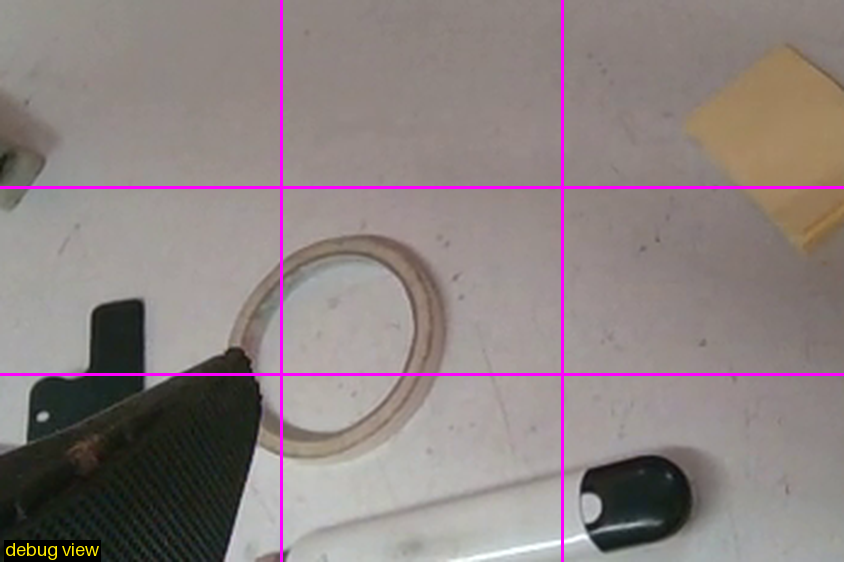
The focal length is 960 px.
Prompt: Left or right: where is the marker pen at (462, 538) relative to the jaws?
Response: left

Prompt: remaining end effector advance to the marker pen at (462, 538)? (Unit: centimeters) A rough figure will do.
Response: 5 centimeters

